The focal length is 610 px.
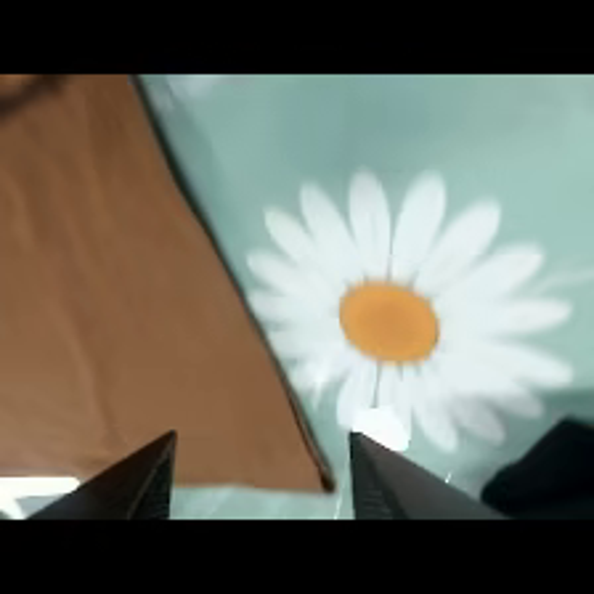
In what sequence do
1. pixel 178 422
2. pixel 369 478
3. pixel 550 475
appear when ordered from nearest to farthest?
pixel 369 478, pixel 550 475, pixel 178 422

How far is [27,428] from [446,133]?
1.148 feet

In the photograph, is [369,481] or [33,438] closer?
[369,481]

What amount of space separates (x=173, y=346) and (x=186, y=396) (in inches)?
1.30

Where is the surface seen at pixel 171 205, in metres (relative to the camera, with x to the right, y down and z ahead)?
(-0.037, -0.054, 0.262)

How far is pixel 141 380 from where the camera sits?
33.9 cm

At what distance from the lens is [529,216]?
197mm

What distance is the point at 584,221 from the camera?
0.625ft

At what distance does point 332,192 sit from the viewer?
8.86 inches

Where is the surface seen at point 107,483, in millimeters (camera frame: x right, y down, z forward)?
(-37, 38, 149)

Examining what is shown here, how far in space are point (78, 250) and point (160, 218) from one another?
0.06 m

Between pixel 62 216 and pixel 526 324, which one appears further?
pixel 62 216

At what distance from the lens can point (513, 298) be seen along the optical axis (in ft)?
0.70

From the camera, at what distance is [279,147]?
225 mm

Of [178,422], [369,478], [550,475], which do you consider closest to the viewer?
[369,478]

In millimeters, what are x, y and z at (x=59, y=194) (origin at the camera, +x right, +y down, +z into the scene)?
(-94, -64, 288)

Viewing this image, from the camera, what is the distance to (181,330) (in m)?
0.30

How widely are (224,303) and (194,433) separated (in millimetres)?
98

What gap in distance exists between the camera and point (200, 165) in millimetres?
245

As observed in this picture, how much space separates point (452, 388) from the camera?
0.806ft

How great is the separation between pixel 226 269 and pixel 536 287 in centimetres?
12.5

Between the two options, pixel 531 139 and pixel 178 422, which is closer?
pixel 531 139

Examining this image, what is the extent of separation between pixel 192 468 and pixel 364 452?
20.6cm
